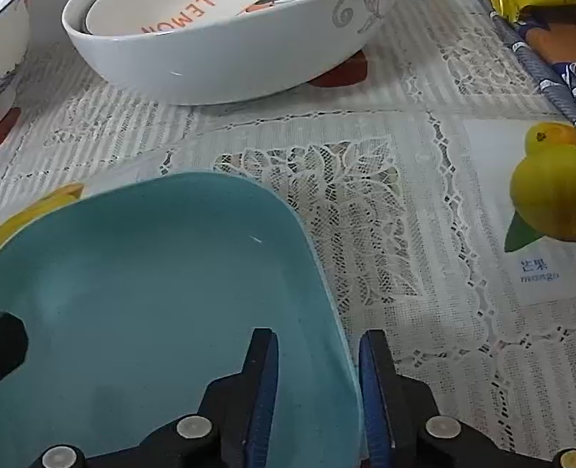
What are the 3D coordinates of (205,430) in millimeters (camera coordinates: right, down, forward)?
(-16, 37, 76)

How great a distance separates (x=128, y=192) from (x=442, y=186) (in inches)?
5.03

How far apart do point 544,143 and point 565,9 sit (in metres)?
0.14

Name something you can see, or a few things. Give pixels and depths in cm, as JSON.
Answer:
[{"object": "teal rounded-square plate", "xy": [137, 316], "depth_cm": 16.1}]

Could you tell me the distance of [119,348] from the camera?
0.507 ft

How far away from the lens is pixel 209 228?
0.17 m

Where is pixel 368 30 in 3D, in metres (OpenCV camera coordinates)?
(0.037, -0.097, 0.193)

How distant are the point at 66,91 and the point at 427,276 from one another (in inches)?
10.66

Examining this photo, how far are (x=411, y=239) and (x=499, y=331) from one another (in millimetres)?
50

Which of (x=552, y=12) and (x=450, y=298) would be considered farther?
(x=552, y=12)

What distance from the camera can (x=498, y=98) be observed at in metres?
0.21

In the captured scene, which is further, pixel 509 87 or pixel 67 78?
pixel 67 78

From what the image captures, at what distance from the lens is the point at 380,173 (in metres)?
0.19

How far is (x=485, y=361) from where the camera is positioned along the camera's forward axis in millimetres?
135

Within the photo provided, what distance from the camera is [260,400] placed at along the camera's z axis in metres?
0.09

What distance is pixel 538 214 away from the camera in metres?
0.16

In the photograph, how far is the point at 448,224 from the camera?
0.17 metres
